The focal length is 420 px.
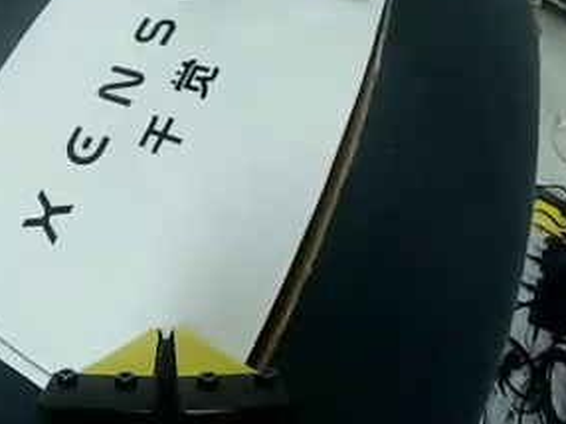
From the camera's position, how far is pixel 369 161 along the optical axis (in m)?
0.18

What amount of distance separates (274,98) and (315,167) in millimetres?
28

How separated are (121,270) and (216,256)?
29 millimetres

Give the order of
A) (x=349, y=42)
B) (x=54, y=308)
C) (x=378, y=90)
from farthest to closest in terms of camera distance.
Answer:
(x=378, y=90), (x=349, y=42), (x=54, y=308)

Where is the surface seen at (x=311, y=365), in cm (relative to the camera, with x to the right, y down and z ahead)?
(1.3, 5.8, 15.2)

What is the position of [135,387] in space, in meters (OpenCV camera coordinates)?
(-0.028, 0.036, 0.076)

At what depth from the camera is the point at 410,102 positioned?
7.37 inches

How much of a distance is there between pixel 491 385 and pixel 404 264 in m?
0.07

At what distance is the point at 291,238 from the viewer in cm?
12.6

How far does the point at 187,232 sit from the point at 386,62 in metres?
0.13

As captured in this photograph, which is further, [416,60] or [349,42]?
[416,60]

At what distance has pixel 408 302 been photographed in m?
0.16

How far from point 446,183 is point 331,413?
0.10 meters

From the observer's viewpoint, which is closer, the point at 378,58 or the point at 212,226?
the point at 212,226

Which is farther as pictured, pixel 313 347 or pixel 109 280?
pixel 313 347

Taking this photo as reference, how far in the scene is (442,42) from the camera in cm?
20.0

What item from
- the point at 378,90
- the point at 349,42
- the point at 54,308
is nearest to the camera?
the point at 54,308

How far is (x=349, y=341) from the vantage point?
0.15m

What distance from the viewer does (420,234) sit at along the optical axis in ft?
0.55

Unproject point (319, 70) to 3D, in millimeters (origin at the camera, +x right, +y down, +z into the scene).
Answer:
(15, -49, 143)

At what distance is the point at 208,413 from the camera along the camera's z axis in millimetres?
73

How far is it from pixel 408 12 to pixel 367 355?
6.79 inches

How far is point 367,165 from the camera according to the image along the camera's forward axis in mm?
177
